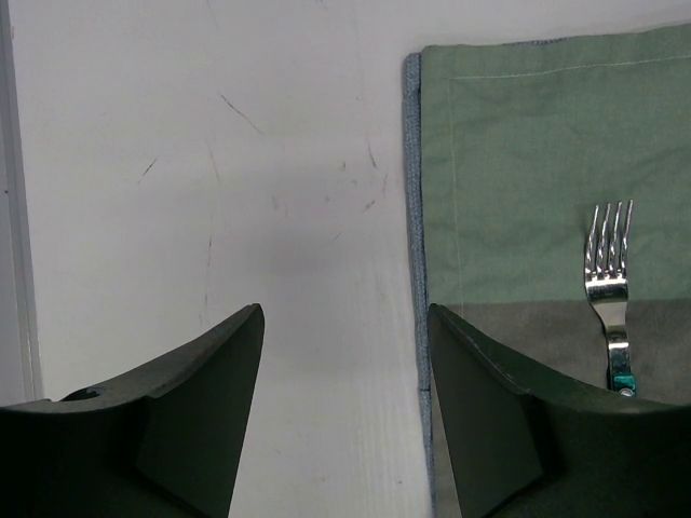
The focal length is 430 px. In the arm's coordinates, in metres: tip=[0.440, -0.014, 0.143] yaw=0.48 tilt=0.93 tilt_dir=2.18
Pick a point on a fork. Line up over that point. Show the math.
Fork: pixel (606, 269)
Spot straight below the gripper: (379, 297)
Error right in the picture: about 0.135 m
Error up in the picture: about 0.017 m
Picture right, in the arm's axes = (cos(yaw), sin(yaw)) = (cos(0.48), sin(0.48)) = (0.887, 0.462)
Picture up, in the arm's axes = (-sin(yaw), cos(yaw)) = (-0.462, 0.887)
Move = error right * picture right + error up * picture up = 0.135 * (0.887, 0.462) + 0.017 * (-0.462, 0.887) = (0.112, 0.077) m
New position = tip + move = (0.440, -0.014) + (0.112, 0.077) = (0.552, 0.063) m
Distance to move = sqrt(0.112^2 + 0.077^2) = 0.136 m
Lined up already (within 0.02 m)? 0.136 >= 0.02, so no
